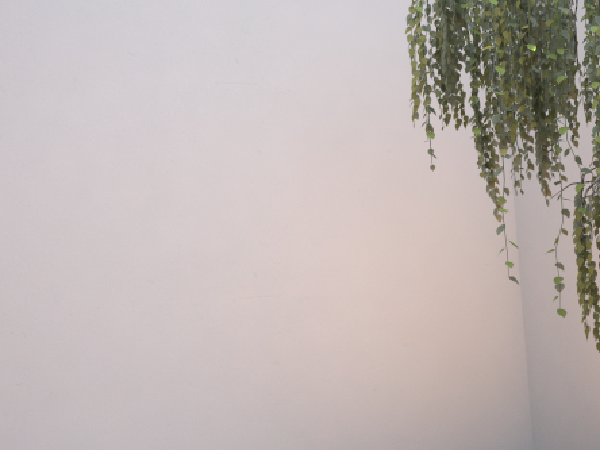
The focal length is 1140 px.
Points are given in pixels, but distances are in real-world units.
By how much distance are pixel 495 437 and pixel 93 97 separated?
226 centimetres

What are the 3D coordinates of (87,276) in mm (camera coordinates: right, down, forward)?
(-746, 203, 4707)

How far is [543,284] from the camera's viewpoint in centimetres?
538

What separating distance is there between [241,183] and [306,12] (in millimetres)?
810

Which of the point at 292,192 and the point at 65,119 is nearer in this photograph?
the point at 65,119

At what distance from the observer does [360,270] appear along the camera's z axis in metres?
5.19

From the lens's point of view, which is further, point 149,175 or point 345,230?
point 345,230

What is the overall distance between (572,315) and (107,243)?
6.46 ft

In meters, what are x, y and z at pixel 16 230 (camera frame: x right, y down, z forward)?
(-0.96, 0.04, 4.63)

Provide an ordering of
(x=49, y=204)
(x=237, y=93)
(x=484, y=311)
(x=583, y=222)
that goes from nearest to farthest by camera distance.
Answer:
(x=583, y=222) → (x=49, y=204) → (x=237, y=93) → (x=484, y=311)

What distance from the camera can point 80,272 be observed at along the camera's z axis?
15.4 ft

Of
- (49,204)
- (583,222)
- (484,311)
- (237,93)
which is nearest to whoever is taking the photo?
(583,222)

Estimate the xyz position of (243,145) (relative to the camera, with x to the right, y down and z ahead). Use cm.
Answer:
(-22, -32, 504)

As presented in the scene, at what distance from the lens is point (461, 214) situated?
545 centimetres

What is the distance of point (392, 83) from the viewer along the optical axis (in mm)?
5373

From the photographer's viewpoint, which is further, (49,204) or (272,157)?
(272,157)

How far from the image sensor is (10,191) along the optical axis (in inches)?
183

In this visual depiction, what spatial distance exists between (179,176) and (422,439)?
5.06ft

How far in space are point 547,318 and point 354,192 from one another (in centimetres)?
107

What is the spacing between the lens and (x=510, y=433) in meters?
5.42

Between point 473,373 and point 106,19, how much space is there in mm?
2134

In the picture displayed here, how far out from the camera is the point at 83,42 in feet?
15.8

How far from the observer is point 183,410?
188 inches
